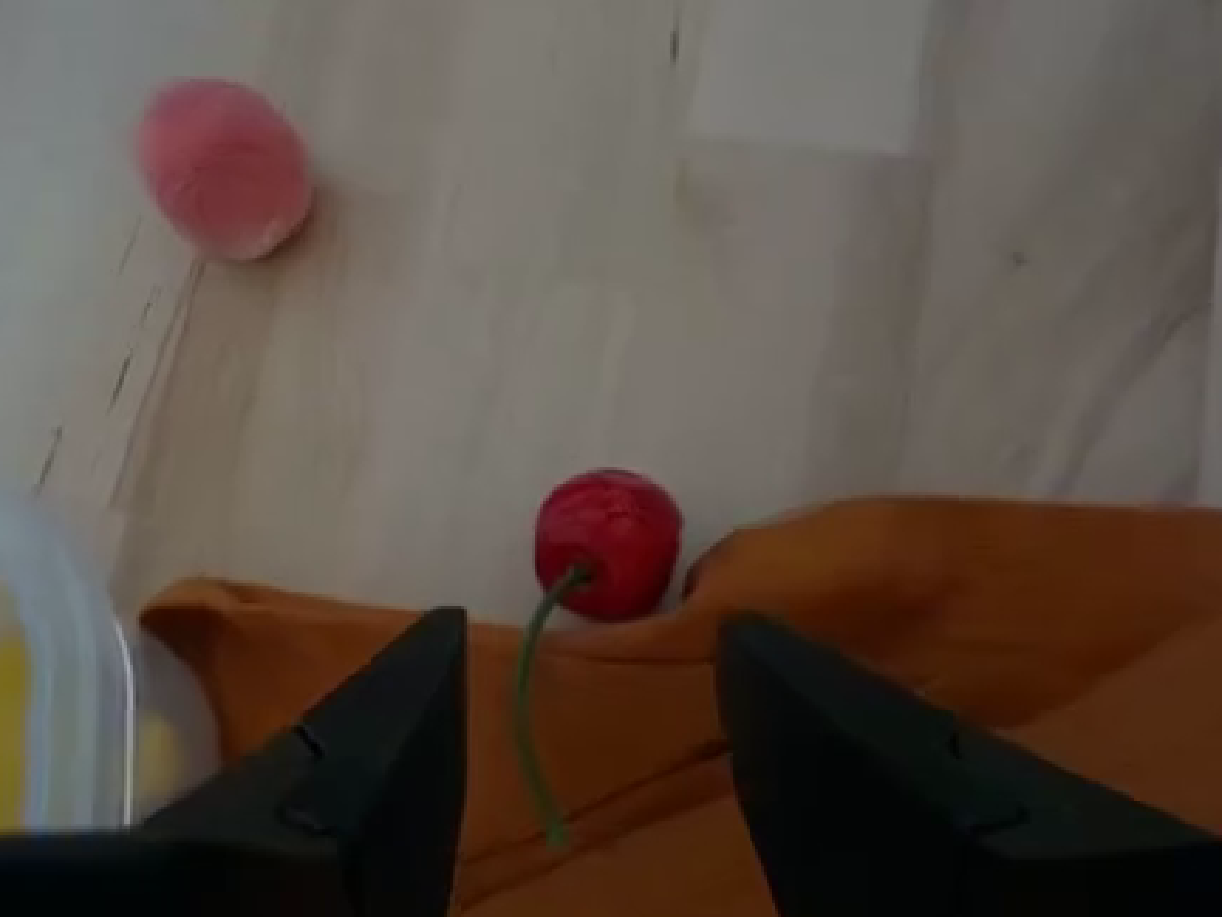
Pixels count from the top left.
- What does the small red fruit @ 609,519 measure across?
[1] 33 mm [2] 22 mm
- [2] 22 mm
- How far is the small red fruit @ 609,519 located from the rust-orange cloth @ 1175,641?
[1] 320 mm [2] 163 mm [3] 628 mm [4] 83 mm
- [4] 83 mm
